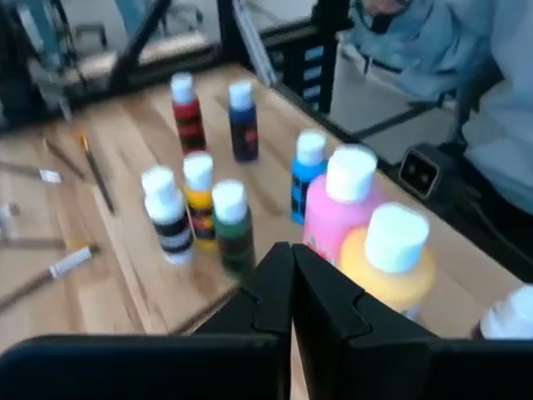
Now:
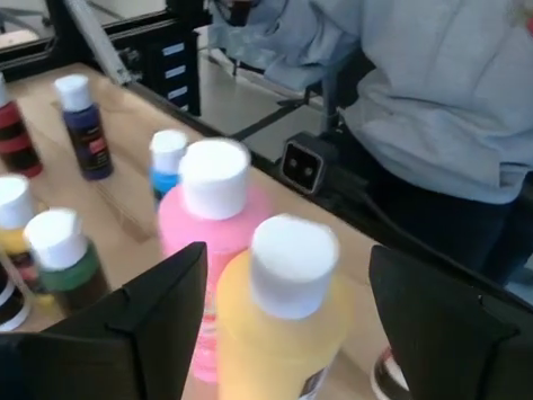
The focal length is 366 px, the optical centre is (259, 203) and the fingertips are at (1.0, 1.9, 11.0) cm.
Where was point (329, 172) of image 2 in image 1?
[444, 181]
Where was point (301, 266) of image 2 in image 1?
[402, 237]
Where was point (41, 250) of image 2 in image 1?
[219, 208]
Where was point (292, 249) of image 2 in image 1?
[398, 226]
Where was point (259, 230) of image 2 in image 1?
[376, 211]
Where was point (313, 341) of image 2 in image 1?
[404, 289]
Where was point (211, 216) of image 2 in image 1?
[343, 199]
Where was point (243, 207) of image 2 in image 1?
[366, 196]
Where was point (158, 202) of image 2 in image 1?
[298, 186]
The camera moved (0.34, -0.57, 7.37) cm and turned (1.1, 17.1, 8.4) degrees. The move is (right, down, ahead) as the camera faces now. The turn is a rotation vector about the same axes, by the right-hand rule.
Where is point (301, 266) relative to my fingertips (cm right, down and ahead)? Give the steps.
In image 1: (402, 237)
Lens distortion: small
Without the rotation = (402, 237) rotated by (-1.1, -17.1, -8.4) degrees = (290, 229)
Parallax in y = 229 − 266 = -37 px
Pixels from centre = 229 − 203 = 26 px
Depth = (focal length × move down − pixels from centre × move ahead) / parallax = (366 × (-0.57) − 26 × 7.37) / (-37) = (-208.62 − 191.62) / (-37) = -400.24 / (-37) = 10.8 cm
Right of the camera = (x − centre x) × depth / focal length = (301 − 259) × 10.8 / 366 = 1.2 cm
Down from the camera = (y − centre y) × depth / focal length = (266 − 203) × 10.8 / 366 = 1.9 cm
Offset = (right, down, depth) − fingertips = (1.2, 1.9, 10.8) − (1.0, 1.9, 11.0) = (0.2, 0.0, -0.2) cm
Between the fingers? yes
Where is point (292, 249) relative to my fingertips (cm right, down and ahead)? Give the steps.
In image 1: (398, 226)
Lens distortion: small
Without the rotation = (398, 226) rotated by (-1.1, -17.1, -8.4) degrees = (285, 220)
Parallax in y = 220 − 249 = -29 px
Pixels from centre = 220 − 203 = 17 px
Depth = (focal length × move down − pixels from centre × move ahead) / parallax = (366 × (-0.57) − 17 × 7.37) / (-29) = (-208.62 − 125.29) / (-29) = -333.91 / (-29) = 11.5 cm
Right of the camera = (x − centre x) × depth / focal length = (292 − 259) × 11.5 / 366 = 1.0 cm
Down from the camera = (y − centre y) × depth / focal length = (249 − 203) × 11.5 / 366 = 1.4 cm
Offset = (right, down, depth) − fingertips = (1.0, 1.4, 11.5) − (1.0, 1.9, 11.0) = (0.0, -0.5, 0.5) cm
Between the fingers? maybe
